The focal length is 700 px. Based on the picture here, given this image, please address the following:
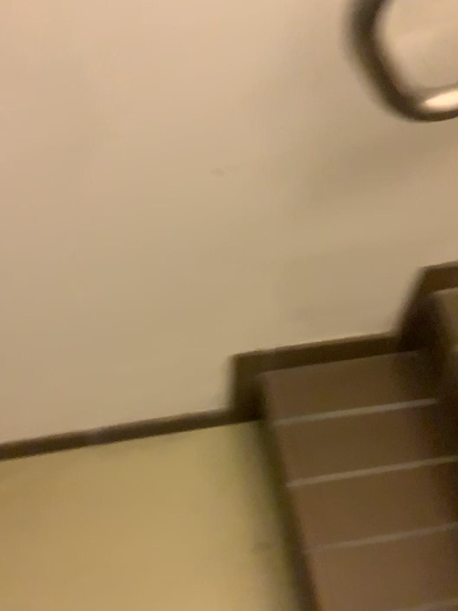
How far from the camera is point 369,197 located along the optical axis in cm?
91

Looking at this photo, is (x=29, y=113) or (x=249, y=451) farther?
(x=249, y=451)

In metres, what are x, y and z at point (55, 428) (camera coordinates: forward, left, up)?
(1.24, 0.31, -0.22)

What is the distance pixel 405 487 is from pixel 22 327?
0.63m

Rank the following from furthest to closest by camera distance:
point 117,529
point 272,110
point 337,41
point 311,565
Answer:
point 117,529 → point 311,565 → point 272,110 → point 337,41

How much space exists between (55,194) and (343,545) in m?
0.65

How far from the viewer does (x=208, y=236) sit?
91 cm

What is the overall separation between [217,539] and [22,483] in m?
0.37

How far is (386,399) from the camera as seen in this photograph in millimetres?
1184

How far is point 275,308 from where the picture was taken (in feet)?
3.52

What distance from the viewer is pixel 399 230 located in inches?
38.4

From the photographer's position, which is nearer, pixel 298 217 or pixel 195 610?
pixel 298 217

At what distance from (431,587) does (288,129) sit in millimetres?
688

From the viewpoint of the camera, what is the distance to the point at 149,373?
1157mm

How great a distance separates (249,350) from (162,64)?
568 mm

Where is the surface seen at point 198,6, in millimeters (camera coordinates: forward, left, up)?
(650, 28, 273)

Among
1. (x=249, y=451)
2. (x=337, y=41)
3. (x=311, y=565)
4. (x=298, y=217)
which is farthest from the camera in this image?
(x=249, y=451)

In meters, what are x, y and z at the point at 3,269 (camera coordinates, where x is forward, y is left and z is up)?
(0.89, 0.28, 0.04)

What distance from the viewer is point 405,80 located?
0.76 m

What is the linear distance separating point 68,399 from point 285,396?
0.37 m

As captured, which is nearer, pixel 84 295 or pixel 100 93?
pixel 100 93

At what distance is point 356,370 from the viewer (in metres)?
1.21

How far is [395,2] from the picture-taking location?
70 cm
